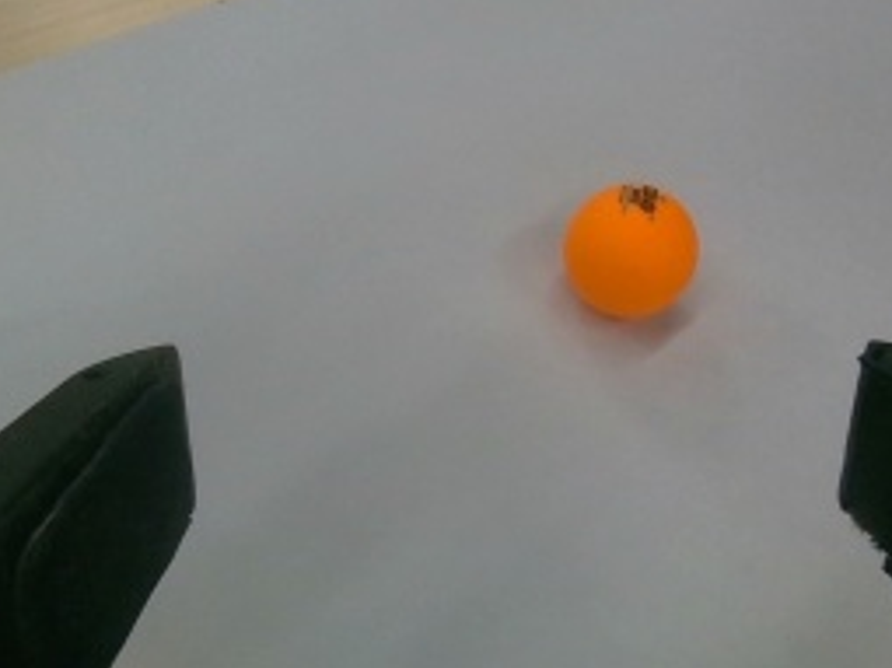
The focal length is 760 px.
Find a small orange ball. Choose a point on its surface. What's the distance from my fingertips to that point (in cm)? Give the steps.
Where the fingertips would meet: at (505, 382), depth ≈ 11.4 cm
Small orange ball: at (631, 250), depth ≈ 21.3 cm
Ahead = object depth - fingertip depth = 21.3 - 11.4 = 9.9 cm
Right of the fingertips ≈ 4.4 cm
Down from the fingertips ≈ -3.1 cm
Total distance = sqrt(ahead^2 + right^2 + down^2) = sqrt(9.9^2 + 4.4^2 + (-3.1)^2) = 11.3 cm
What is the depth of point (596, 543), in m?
0.20
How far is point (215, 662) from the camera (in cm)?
17.8
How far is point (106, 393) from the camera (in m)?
0.08
